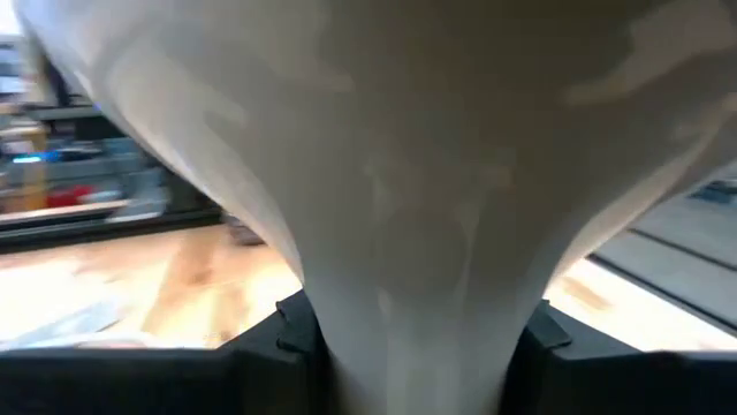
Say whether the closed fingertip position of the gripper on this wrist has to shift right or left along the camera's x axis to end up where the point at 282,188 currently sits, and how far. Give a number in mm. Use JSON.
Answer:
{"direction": "left", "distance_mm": 22}

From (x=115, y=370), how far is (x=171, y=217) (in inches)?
17.72

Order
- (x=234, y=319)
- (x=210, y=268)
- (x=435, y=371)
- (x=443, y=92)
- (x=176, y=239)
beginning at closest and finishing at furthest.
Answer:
(x=443, y=92) → (x=435, y=371) → (x=234, y=319) → (x=210, y=268) → (x=176, y=239)

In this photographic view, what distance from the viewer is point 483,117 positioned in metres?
0.043

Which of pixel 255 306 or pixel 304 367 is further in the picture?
pixel 255 306

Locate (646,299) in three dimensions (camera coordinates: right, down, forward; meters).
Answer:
(0.196, 0.063, 0.263)

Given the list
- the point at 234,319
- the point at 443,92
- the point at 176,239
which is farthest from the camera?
the point at 176,239

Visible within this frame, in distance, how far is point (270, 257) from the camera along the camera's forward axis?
13.84 inches

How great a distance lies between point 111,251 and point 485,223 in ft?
1.407

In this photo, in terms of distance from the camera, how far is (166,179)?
0.465m

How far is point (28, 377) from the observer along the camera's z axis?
0.034 metres

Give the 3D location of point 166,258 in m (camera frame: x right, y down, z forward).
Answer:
(-0.196, 0.046, 0.354)

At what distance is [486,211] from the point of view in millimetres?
49

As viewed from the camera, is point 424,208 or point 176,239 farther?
point 176,239

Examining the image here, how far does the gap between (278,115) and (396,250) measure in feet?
0.079

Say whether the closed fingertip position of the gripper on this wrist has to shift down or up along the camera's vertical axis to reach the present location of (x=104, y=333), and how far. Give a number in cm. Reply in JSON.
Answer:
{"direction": "down", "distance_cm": 6.4}

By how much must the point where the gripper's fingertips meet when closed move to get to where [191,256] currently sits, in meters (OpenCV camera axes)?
(-0.182, 0.025, 0.246)

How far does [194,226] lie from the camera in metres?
0.428

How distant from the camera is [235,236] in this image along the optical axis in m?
0.392

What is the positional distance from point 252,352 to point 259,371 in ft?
0.057

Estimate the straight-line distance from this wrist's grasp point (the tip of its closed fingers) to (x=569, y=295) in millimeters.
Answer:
215

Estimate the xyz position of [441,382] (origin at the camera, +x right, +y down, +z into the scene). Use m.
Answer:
(0.012, 0.029, 0.062)

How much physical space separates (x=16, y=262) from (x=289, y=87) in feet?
1.532

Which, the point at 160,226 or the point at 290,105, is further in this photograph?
the point at 160,226

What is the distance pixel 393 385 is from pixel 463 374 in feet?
0.040

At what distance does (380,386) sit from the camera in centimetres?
6.5

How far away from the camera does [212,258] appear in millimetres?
352
